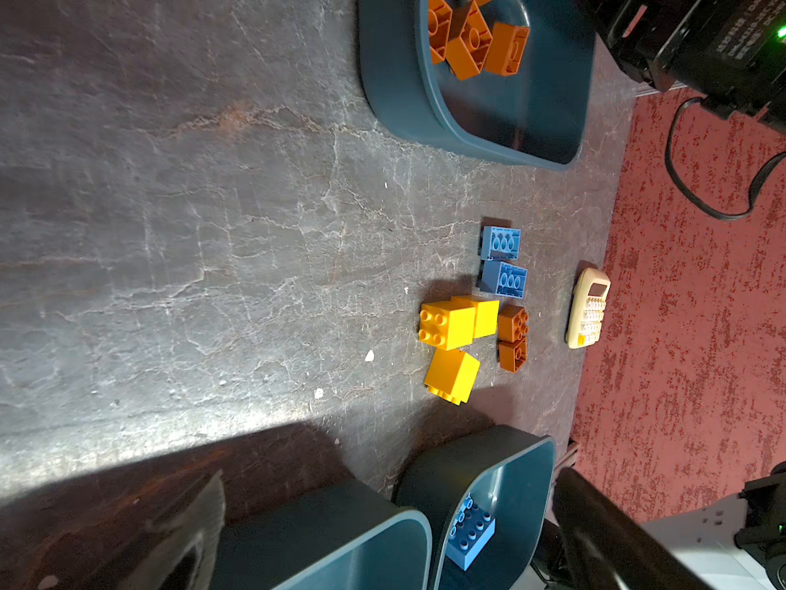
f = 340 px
fingertips nearer the yellow brick @ (454, 368) or the small brown studded plastic brick @ (514, 316) - the yellow brick
